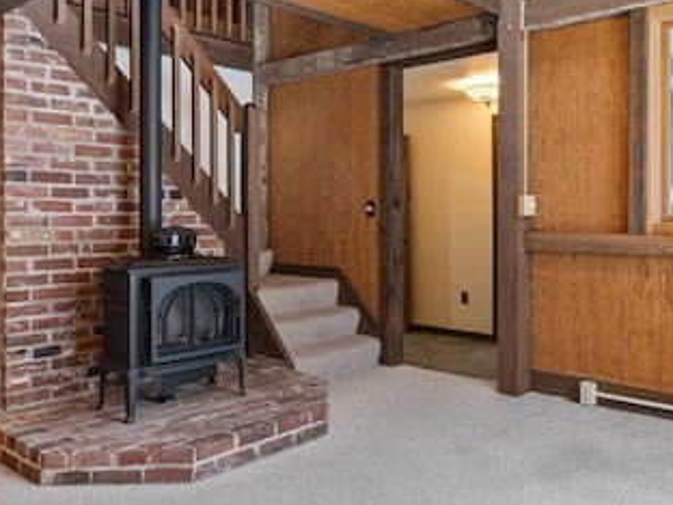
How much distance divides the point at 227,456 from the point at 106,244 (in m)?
1.42

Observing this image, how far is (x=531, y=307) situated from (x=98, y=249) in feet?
8.34

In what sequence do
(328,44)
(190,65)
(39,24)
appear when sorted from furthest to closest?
(328,44)
(190,65)
(39,24)

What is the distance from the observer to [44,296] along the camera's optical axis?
357cm

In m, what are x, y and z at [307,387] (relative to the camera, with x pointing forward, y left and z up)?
(3.67, 0.14, -0.71)

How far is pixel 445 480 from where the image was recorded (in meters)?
2.82

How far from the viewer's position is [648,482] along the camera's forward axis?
9.10ft

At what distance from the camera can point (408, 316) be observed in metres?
6.86

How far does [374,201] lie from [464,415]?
183cm

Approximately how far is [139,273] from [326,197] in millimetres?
2393

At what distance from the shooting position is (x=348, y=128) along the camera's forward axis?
515 cm

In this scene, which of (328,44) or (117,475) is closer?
(117,475)

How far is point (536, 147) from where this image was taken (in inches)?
164

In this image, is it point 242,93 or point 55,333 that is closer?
point 55,333

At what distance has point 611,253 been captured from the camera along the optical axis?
3820 mm

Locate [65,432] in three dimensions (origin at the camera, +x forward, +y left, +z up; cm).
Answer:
(304, 114, -76)

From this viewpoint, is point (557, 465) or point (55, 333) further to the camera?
point (55, 333)

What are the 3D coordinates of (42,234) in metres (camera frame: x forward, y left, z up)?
(3.55, 1.46, 0.10)

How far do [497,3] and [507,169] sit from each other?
1032mm

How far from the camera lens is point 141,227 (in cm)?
362

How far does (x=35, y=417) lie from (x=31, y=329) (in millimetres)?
475

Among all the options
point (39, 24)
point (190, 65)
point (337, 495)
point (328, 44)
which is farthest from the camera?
point (328, 44)

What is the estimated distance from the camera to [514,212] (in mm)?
4122
